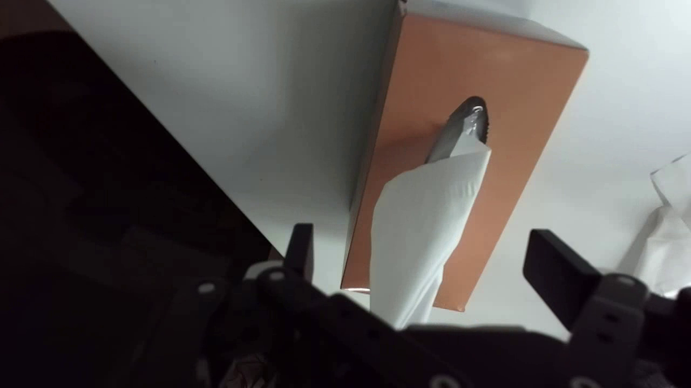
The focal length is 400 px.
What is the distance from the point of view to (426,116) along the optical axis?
26.1 cm

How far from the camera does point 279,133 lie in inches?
16.37

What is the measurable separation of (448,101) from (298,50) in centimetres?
17.5

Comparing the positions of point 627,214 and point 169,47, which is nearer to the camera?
point 169,47

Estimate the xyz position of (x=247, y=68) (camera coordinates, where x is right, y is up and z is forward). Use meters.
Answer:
(-0.096, 0.123, 0.380)

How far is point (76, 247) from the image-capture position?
0.525 m

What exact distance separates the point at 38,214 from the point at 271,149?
0.332 meters

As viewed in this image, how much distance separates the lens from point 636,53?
1.130 feet

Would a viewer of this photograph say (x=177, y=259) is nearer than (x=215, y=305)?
No

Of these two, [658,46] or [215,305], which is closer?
[215,305]

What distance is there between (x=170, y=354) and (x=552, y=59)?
249mm

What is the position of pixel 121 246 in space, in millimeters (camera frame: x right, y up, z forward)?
(-308, -69, 539)

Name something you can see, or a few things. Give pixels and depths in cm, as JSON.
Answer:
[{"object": "box", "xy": [518, 124], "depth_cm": 25.9}]

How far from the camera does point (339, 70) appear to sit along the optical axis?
37.4cm

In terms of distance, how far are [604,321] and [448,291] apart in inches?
10.22

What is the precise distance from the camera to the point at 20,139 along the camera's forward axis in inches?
19.06

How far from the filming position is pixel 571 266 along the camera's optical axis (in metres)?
0.129

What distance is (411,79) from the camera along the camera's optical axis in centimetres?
24.8
